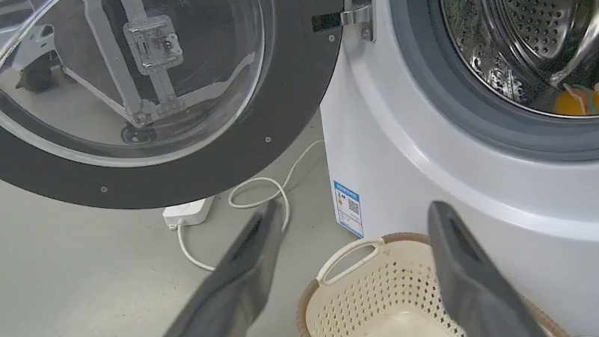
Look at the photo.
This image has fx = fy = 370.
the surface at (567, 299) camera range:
15 inches
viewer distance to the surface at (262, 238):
4 inches
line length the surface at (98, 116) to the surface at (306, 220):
20 inches
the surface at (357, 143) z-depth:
22 inches
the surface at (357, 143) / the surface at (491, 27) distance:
15 inches
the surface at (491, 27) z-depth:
26 inches
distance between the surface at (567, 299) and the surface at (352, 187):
14 inches
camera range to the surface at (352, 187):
25 inches
